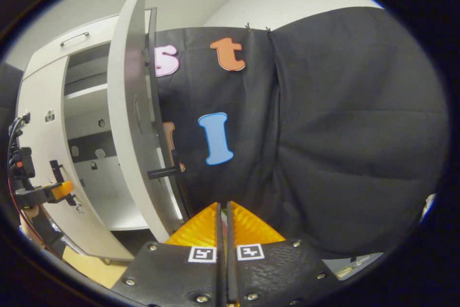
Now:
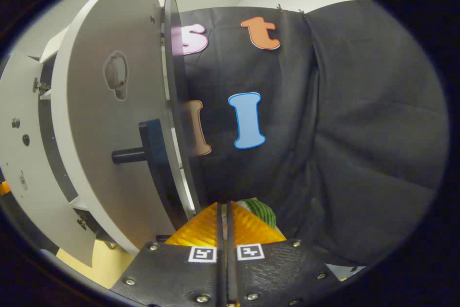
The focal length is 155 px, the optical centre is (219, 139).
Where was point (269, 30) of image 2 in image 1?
[236, 51]
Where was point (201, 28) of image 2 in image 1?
[173, 50]
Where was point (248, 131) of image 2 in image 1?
[218, 148]
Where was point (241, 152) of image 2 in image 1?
[212, 167]
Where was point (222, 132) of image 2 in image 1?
[193, 151]
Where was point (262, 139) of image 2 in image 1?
[231, 154]
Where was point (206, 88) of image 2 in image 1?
[178, 110]
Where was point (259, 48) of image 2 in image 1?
[226, 70]
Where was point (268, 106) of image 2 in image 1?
[234, 124]
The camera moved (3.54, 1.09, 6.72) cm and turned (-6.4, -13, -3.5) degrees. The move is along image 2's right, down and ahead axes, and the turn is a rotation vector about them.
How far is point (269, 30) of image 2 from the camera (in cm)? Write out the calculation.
Match in image 1: (236, 51)
Lens distortion: too large to triangulate
Depth ≈ 65.7 cm
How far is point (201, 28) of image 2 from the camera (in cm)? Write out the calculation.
Match in image 1: (173, 50)
Lens distortion: too large to triangulate
Depth ≈ 63.6 cm
